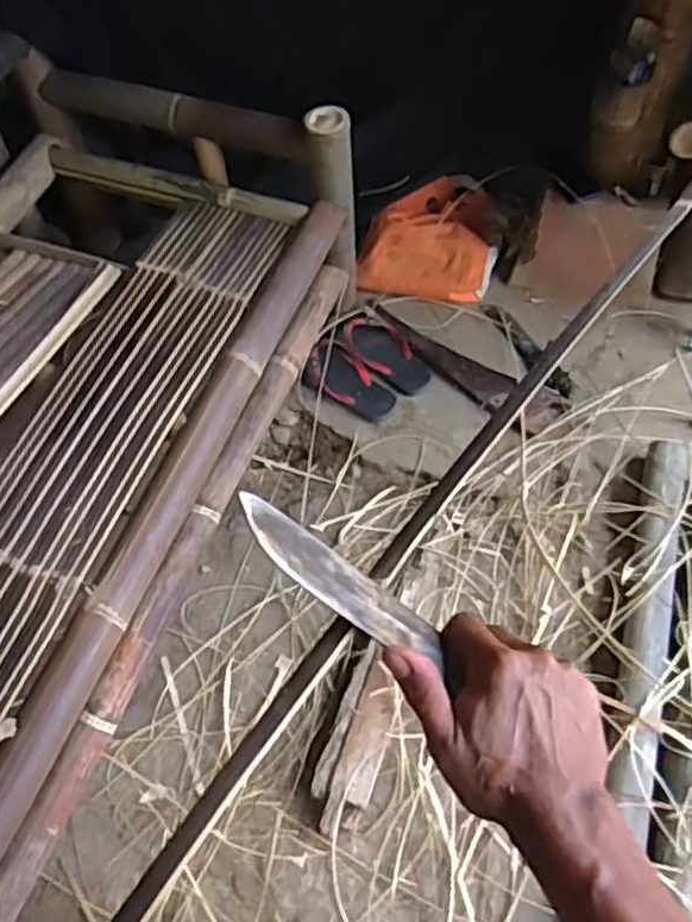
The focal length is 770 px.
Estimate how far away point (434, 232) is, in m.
1.601
